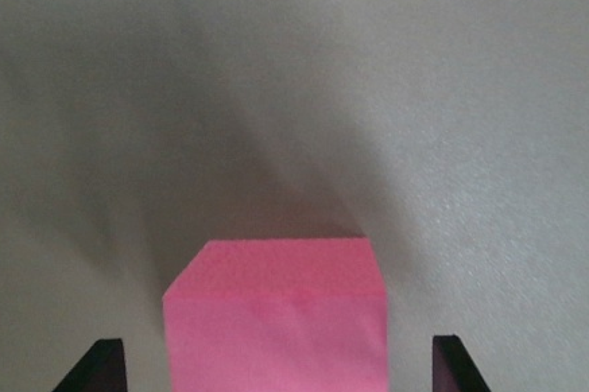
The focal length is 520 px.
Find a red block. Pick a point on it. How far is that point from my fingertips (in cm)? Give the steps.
Where the fingertips would meet: at (280, 344), depth ≈ 16.4 cm
Red block: at (279, 356), depth ≈ 13.4 cm
Ahead = object depth − fingertip depth = 13.4 − 16.4 = -3.0 cm
Right of the fingertips ≈ 0.2 cm
Down from the fingertips ≈ -0.8 cm
Straight-line distance = √(ahead² + right² + down²) = √((-3.0)² + 0.2² + (-0.8)²) = 3.1 cm
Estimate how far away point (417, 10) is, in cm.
18.5
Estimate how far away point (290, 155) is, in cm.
19.1
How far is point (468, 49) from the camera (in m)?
0.186
